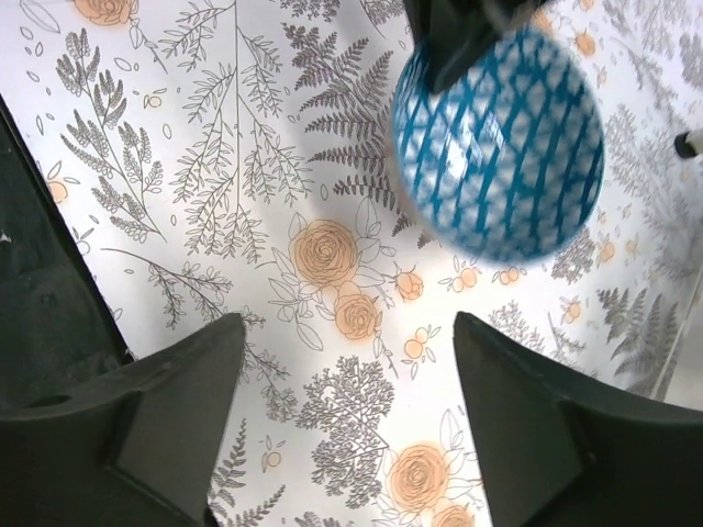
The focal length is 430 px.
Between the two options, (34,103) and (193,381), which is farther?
(34,103)

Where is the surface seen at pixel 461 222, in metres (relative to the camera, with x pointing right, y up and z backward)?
(0.059, 0.025, -0.232)

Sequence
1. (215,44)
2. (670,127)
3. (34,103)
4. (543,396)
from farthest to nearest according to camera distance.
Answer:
(670,127) → (215,44) → (34,103) → (543,396)

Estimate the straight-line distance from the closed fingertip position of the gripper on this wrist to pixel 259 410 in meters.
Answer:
0.11

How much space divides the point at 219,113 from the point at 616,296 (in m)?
0.31

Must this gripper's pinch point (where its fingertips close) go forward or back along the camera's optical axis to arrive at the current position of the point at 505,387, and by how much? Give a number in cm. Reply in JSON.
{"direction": "back", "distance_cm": 5.0}

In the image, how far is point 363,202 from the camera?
0.857 ft

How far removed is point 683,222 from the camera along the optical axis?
0.36 meters

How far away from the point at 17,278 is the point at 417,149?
0.20 m

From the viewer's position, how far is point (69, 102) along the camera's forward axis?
21.1 centimetres

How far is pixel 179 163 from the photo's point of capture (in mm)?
226

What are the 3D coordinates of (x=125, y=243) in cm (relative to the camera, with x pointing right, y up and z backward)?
(-11.3, 1.3, -21.5)

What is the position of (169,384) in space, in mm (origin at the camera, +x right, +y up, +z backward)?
(-38, -24, -88)

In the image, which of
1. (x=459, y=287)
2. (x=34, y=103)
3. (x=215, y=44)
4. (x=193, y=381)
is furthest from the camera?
(x=459, y=287)

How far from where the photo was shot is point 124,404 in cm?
7.3

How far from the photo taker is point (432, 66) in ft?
0.67

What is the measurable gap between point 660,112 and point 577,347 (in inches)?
8.75

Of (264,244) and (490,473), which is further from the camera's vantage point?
(264,244)

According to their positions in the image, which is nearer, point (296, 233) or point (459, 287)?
point (296, 233)

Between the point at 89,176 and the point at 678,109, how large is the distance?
456 mm

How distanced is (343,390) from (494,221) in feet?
0.42

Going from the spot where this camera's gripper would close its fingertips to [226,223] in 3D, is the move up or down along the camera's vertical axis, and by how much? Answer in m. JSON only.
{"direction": "up", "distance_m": 0.043}

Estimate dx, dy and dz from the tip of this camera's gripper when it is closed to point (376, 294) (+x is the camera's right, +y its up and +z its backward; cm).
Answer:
(1.6, 0.3, -11.1)

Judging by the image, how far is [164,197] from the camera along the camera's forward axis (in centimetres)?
22.3

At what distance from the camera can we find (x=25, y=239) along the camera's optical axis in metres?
0.20

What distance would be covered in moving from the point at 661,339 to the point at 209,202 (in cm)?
35.7

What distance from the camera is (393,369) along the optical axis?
0.852 ft
